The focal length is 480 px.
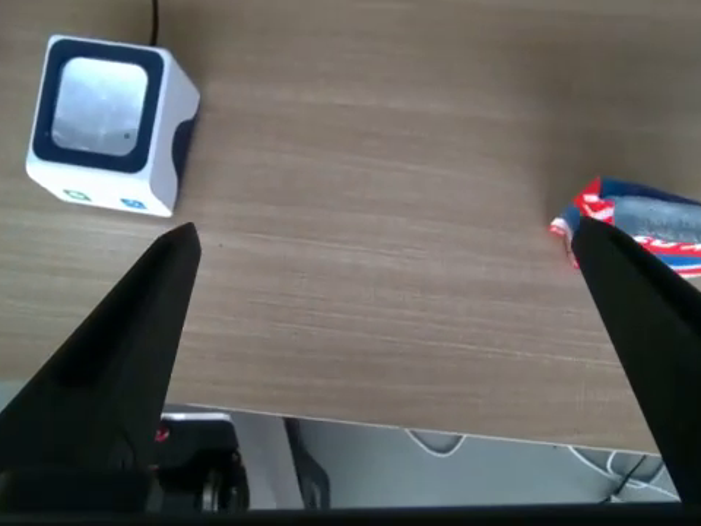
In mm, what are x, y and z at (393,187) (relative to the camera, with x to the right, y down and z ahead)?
(36, -63, 402)

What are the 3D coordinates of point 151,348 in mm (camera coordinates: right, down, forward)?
(-39, 17, 93)

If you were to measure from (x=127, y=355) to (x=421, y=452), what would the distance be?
1.104 meters

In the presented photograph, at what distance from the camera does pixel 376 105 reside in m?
0.414

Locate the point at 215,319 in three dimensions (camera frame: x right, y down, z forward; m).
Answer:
(-0.108, 0.045, 0.381)

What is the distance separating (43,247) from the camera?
38.7 cm

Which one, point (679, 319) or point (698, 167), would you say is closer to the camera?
point (679, 319)

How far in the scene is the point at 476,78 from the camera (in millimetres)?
420

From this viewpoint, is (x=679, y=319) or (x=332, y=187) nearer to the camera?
(x=679, y=319)

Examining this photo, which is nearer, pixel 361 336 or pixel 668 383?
pixel 668 383

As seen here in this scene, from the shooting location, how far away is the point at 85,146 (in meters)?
0.343

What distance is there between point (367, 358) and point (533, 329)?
13.6 centimetres

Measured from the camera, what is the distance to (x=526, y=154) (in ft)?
1.341

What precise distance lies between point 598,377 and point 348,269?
216 mm

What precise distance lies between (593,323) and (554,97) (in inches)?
7.80

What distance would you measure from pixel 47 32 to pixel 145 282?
17.58 inches

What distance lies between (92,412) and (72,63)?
361 millimetres

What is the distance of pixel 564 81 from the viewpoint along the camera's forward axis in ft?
1.382

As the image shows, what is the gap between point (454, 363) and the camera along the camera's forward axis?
1.244ft

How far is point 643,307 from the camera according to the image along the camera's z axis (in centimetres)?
9.5

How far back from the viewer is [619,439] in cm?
37.1
